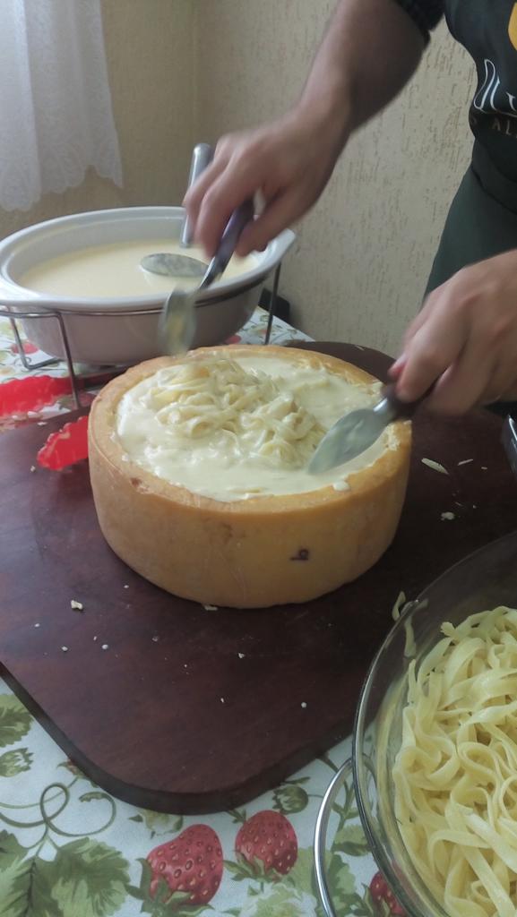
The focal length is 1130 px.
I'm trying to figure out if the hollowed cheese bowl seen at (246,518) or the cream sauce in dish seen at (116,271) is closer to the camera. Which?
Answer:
hollowed cheese bowl
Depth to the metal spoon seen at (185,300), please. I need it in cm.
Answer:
102.6
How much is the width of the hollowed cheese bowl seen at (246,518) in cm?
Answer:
25.1
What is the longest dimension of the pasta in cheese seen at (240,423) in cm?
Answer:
23.2
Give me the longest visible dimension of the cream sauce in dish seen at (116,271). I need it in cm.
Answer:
27.0
